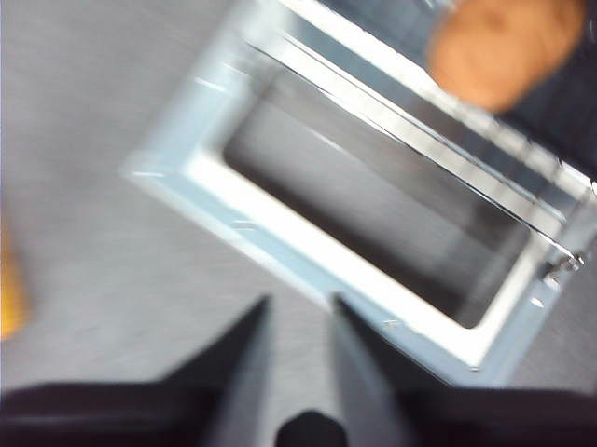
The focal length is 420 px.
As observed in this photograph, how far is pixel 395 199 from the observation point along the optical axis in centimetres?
33.5

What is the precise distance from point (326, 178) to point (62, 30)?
24.6 centimetres

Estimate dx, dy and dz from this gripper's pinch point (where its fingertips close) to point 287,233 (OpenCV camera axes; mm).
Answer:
(-14, -17, 197)

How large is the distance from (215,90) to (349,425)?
0.298 m

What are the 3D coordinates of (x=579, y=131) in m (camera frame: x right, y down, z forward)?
(0.174, -0.058, 0.269)

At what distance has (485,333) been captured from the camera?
1.076ft

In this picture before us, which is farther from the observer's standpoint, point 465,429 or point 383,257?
point 383,257

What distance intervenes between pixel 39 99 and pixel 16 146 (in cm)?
4.3

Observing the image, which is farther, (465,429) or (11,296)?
(11,296)

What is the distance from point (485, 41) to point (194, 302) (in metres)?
0.264

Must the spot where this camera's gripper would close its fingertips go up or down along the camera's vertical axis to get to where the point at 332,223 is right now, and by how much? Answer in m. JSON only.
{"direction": "up", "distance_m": 0.024}

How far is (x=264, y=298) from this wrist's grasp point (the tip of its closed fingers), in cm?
20.4

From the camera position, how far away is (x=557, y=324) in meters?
0.328

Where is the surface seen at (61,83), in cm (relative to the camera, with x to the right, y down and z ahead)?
(-19.7, -11.2, 34.0)

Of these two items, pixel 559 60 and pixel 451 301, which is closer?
pixel 559 60

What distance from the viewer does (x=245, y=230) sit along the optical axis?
333 mm

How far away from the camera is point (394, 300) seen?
329 millimetres

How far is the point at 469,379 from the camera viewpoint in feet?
1.063

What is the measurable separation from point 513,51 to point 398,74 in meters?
0.092

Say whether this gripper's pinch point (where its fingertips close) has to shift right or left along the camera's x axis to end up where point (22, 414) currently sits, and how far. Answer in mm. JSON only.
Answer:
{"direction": "left", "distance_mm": 35}

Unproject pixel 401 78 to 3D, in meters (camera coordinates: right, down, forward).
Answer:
(0.066, -0.100, 0.293)

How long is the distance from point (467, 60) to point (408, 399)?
20.9 centimetres

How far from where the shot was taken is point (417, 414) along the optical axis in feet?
0.193

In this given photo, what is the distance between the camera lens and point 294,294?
0.332m

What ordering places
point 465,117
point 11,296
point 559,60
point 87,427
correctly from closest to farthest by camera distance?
point 87,427 → point 559,60 → point 465,117 → point 11,296

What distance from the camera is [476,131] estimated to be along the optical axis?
0.298 meters

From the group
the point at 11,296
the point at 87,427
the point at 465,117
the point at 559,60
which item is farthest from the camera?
the point at 11,296
